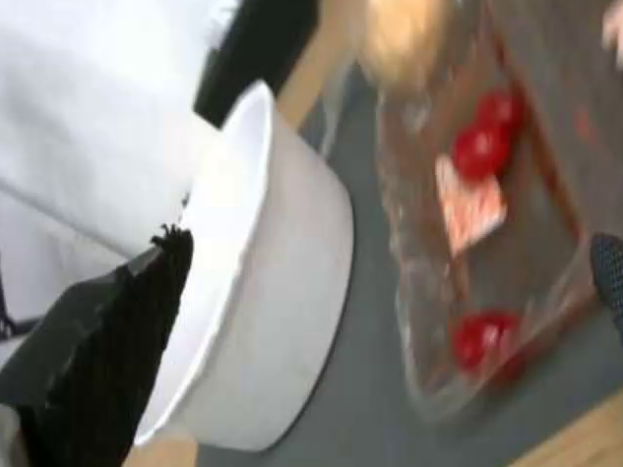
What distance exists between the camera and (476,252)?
0.242 meters

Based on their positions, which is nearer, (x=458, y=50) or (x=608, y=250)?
(x=608, y=250)

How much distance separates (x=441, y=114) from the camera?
1.024ft

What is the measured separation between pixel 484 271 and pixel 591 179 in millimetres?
59

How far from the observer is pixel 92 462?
8.3 cm

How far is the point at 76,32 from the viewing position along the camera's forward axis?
0.817 m

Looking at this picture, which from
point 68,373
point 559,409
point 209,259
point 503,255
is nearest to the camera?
point 68,373

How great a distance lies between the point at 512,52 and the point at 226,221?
0.307 meters

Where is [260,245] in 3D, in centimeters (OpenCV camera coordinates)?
(-3.0, 0.5, 29.3)

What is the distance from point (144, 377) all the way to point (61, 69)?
87.9cm

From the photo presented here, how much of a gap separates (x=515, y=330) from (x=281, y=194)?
15.9 centimetres

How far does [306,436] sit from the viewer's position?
35.4cm

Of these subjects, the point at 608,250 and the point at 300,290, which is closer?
the point at 608,250

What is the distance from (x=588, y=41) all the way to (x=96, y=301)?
0.798 feet

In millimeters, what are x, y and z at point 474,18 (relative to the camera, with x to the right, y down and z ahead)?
(112, -112, 321)

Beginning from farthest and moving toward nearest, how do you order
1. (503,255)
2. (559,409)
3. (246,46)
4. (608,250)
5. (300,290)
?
1. (246,46)
2. (300,290)
3. (503,255)
4. (559,409)
5. (608,250)

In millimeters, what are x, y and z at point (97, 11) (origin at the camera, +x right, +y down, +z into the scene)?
(-340, -268, 798)

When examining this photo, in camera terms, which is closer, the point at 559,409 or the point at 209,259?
the point at 559,409

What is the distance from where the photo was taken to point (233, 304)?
11.33 inches

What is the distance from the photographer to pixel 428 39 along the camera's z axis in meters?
0.342

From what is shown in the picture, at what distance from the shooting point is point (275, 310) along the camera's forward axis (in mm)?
305

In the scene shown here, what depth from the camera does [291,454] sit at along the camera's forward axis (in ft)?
1.203

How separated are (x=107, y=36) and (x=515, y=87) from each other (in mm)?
738
